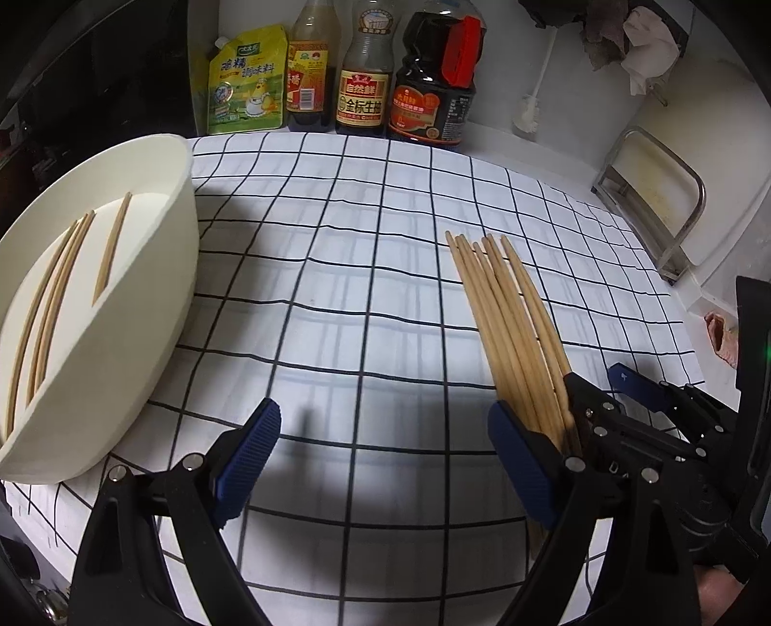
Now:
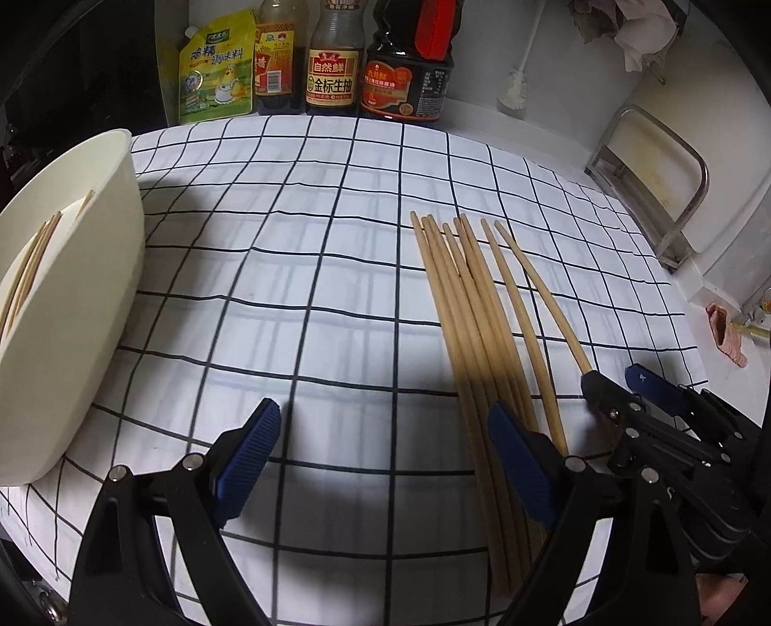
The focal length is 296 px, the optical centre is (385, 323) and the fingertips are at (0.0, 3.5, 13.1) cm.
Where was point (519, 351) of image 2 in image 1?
[541, 353]
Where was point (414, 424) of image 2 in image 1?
[462, 412]
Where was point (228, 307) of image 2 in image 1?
[292, 311]
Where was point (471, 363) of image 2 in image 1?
[505, 362]
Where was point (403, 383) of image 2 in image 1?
[452, 378]
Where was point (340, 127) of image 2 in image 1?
[374, 148]
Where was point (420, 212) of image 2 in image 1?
[453, 232]
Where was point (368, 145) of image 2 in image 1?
[401, 167]
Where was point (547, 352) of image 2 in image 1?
[565, 354]
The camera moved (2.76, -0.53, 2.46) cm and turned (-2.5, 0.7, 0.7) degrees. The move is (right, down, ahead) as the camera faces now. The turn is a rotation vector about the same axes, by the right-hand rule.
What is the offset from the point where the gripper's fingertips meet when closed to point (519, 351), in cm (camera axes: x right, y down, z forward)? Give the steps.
Same point in image 1: (541, 353)
Lens distortion: too large to triangulate
Depth by eye ≈ 16.0 cm
Right of the camera ≈ 7.8 cm
Down from the camera ≈ 1.6 cm
Offset = (right, down, depth) - fingertips = (7.8, 1.6, 16.0) - (0.0, 3.5, 13.1) = (7.8, -1.9, 2.9) cm
Between the fingers? no
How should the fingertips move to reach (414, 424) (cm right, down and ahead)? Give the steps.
Same point in image 1: (462, 412)
Lens distortion: too large to triangulate
Depth by eye ≈ 13.0 cm
Right of the camera ≈ 1.3 cm
Down from the camera ≈ 4.7 cm
Offset = (right, down, depth) - fingertips = (1.3, 4.7, 13.0) - (0.0, 3.5, 13.1) = (1.3, 1.2, -0.1) cm
Between the fingers? maybe
